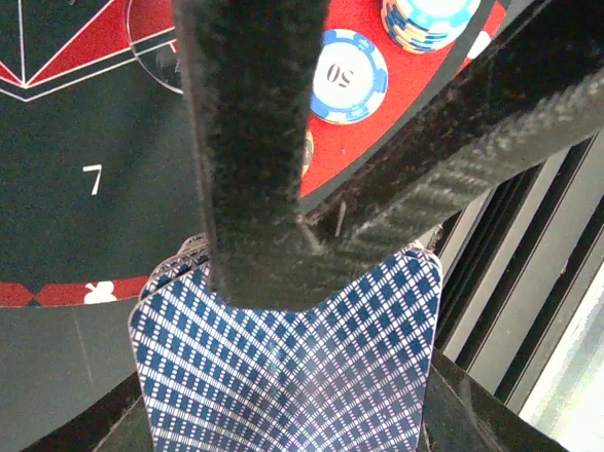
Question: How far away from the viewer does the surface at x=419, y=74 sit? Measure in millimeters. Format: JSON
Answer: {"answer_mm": 193}

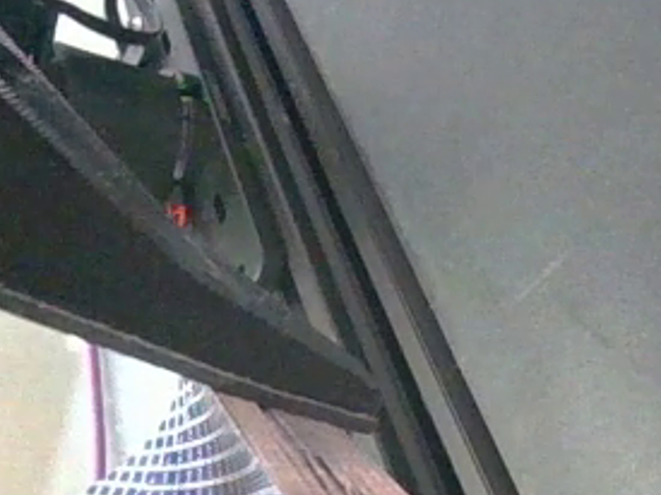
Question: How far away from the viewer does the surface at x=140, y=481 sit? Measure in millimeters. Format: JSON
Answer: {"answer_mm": 142}

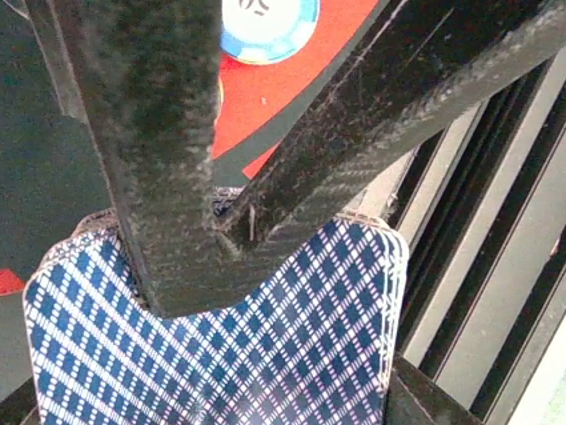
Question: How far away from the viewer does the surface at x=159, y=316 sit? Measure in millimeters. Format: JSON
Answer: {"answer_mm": 75}

